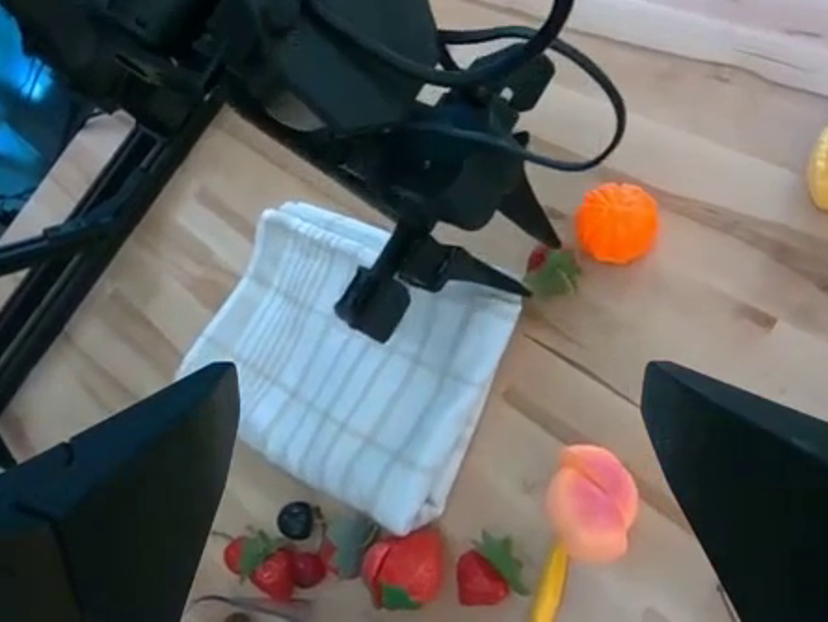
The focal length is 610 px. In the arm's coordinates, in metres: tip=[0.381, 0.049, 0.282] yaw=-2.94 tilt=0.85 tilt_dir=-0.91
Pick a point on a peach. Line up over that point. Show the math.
Peach: pixel (592, 500)
Spot straight below the gripper: (639, 478)
Offset right in the picture ≈ -0.024 m
Offset up in the picture ≈ -0.011 m
Picture right, in the arm's axes = (cos(yaw), sin(yaw)) = (cos(-2.94), sin(-2.94)) = (-0.980, -0.200)
Picture up, in the arm's axes = (-sin(yaw), cos(yaw)) = (0.200, -0.980)
Move = offset right × picture right + offset up × picture up = -0.024 × (-0.980, -0.200) + (-0.011) × (0.200, -0.980) = (0.021, 0.016) m
New position = tip + move = (0.381, 0.049) + (0.021, 0.016) = (0.402, 0.065) m
Distance to move = √(0.021² + 0.016²) = 0.026 m
Lined up before the move (within 0.02 m)? 0.026 ≥ 0.02, so no
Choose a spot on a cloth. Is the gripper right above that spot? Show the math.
Cloth: pixel (360, 406)
Spot straight below the gripper: (639, 478)
Offset right in the picture ≈ -0.171 m
Offset up in the picture ≈ 0.051 m
Picture right, in the arm's axes = (cos(yaw), sin(yaw)) = (cos(-2.94), sin(-2.94)) = (-0.980, -0.200)
Picture up, in the arm's axes = (-sin(yaw), cos(yaw)) = (0.200, -0.980)
Move = offset right × picture right + offset up × picture up = -0.171 × (-0.980, -0.200) + 0.051 × (0.200, -0.980) = (0.178, -0.016) m
New position = tip + move = (0.381, 0.049) + (0.178, -0.016) = (0.559, 0.033) m
Distance to move = √(0.178² + (-0.016)²) = 0.179 m
Lined up (within 0.02 m)? 0.179 ≥ 0.02, so no
